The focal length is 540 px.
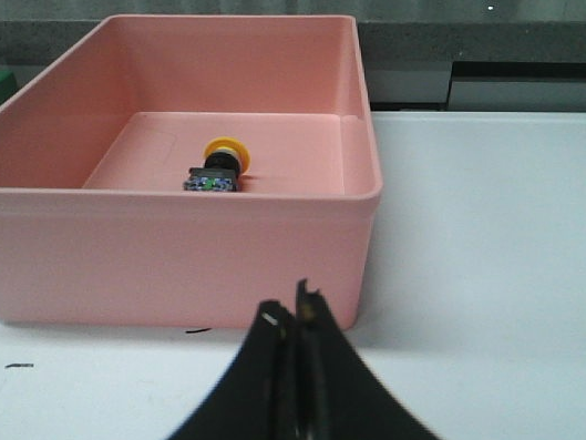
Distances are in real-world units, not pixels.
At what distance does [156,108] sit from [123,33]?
0.267 feet

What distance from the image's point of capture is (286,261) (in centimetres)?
28.9

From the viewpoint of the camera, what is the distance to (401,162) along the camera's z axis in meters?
0.492

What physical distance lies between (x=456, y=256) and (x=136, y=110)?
0.363 meters

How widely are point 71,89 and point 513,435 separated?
38.9 cm

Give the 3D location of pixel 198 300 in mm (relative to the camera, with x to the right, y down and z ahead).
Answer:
(-54, 46, 312)

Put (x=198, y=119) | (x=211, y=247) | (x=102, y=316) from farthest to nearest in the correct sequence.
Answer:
(x=198, y=119) > (x=102, y=316) > (x=211, y=247)

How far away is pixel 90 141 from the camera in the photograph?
468mm

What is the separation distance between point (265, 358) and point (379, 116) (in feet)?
1.655

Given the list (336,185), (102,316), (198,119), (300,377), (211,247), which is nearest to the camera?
(300,377)

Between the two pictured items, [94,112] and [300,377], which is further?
[94,112]

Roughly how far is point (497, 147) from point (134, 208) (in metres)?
0.365

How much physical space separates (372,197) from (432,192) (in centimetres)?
20.6

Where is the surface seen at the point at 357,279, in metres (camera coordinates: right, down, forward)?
(0.035, 0.032, 0.300)

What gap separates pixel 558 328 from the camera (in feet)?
1.090

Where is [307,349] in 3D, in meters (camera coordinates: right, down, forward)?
(0.002, 0.021, 0.092)

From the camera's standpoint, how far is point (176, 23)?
51.9 centimetres

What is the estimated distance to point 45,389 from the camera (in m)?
0.299

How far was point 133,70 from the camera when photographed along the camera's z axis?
0.546 metres

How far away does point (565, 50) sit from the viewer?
53.1 cm

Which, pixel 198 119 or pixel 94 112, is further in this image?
pixel 198 119

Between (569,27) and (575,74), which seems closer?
(569,27)

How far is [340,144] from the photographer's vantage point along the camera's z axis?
513 millimetres
